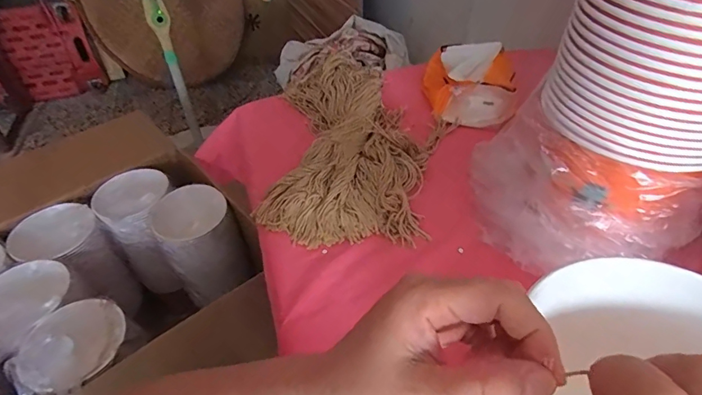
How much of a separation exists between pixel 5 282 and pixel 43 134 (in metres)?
1.56

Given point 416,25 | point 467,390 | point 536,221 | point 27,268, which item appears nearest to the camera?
point 467,390

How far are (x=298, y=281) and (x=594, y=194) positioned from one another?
29.0cm

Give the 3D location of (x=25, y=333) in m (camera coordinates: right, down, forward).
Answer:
(-0.555, 0.232, 0.711)

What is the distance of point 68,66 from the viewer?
2.06 meters

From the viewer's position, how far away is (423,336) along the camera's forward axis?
0.606 ft

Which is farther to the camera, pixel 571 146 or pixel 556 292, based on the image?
pixel 571 146

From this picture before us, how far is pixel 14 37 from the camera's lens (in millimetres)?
1858

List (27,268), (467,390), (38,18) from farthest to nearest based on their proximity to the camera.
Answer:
(38,18) > (27,268) > (467,390)

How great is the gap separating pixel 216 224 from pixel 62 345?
1.134 ft

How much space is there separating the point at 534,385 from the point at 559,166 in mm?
257

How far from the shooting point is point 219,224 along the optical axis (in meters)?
0.91

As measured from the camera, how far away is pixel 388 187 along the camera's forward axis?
1.524 feet

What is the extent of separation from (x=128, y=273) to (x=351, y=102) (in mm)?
744

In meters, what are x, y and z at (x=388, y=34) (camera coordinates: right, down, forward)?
(0.105, -0.458, 1.176)

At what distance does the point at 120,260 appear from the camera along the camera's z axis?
0.96m

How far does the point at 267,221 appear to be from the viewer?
46.9 cm

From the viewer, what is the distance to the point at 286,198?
1.567 ft

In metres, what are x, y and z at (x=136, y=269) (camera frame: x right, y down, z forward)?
(-0.511, 0.171, 0.996)

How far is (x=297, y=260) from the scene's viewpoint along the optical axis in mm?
440

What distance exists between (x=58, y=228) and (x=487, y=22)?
43.73 inches

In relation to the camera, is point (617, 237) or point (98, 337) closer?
point (617, 237)

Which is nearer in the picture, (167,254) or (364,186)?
(364,186)
